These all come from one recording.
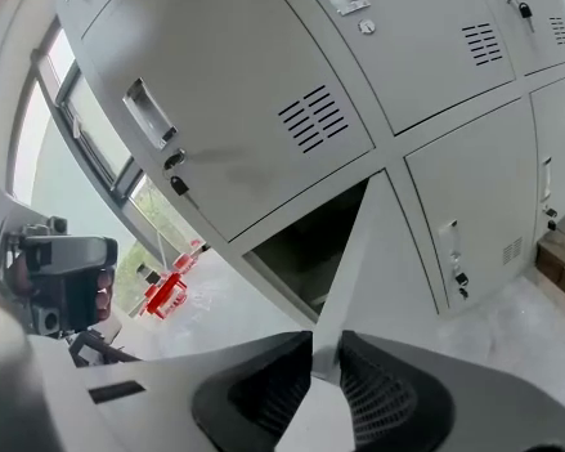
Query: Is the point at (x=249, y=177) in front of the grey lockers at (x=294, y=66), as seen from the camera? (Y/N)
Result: N.
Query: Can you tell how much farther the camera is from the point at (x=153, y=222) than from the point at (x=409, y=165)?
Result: 115.2 cm.
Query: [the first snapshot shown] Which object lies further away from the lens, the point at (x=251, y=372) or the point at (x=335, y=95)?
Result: The point at (x=335, y=95).
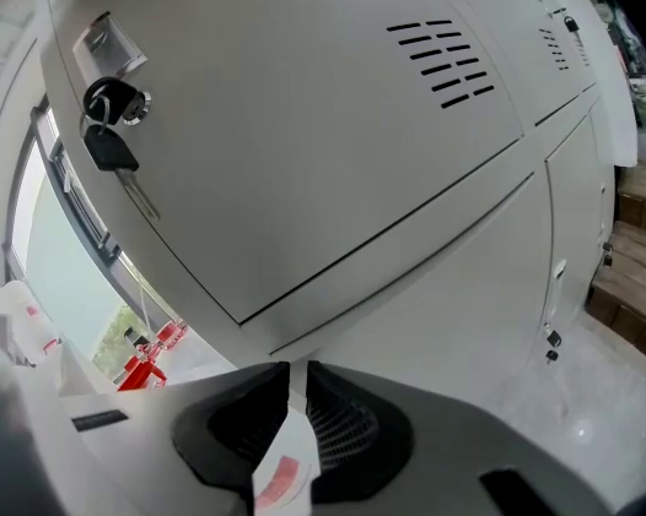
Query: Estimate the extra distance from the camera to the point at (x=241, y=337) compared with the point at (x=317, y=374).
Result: 3.3 cm.
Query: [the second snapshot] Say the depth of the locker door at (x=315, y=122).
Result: 7.4 cm.
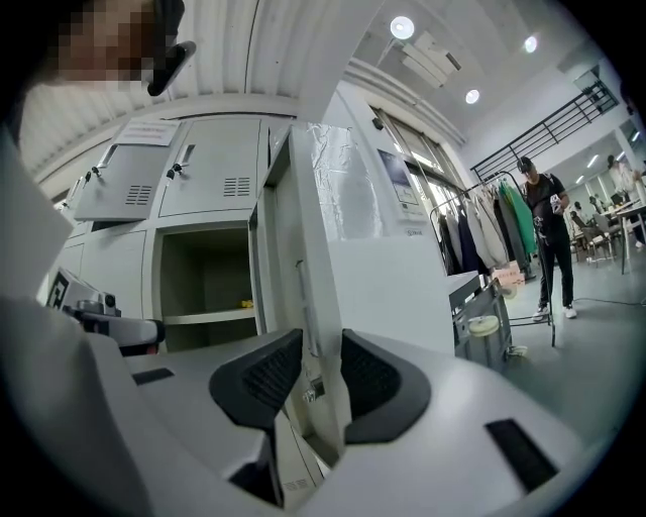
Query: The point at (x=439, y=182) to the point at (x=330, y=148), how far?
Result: 337.7 cm.
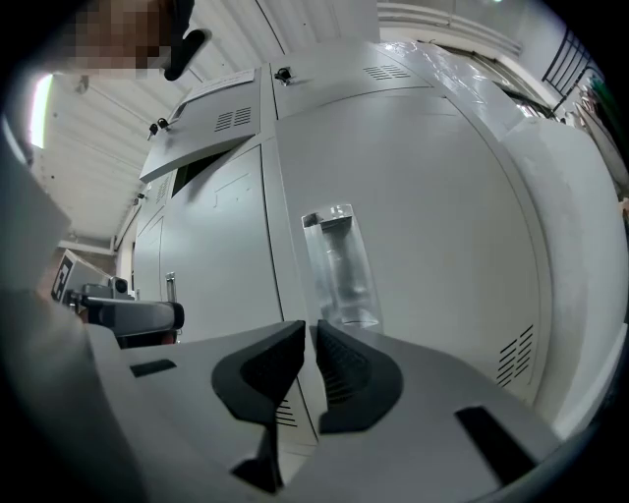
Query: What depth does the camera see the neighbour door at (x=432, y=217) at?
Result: 11.1 cm.
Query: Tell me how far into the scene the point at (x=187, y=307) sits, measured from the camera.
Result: 20.6 cm.
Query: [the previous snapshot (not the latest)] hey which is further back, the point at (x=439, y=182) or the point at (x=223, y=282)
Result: The point at (x=439, y=182).
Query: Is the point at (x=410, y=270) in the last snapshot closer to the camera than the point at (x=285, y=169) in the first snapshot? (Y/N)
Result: Y.
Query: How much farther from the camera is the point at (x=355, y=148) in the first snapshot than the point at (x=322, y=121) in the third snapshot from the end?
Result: 15.5 cm.
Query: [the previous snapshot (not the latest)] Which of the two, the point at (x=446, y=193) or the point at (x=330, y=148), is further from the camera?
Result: The point at (x=446, y=193).
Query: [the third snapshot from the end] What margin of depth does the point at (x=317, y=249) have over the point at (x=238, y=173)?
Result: 2.2 cm.
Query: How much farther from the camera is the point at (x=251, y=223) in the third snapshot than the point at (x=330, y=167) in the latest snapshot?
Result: 18.5 cm.
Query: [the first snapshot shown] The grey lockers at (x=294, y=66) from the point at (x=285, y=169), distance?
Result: 12.9 cm.
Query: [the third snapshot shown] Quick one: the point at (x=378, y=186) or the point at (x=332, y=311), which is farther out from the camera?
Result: The point at (x=378, y=186).
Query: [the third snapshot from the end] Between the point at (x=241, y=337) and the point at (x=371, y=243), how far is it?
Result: 10.1 cm.
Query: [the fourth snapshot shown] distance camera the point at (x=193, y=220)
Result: 22.9 cm.
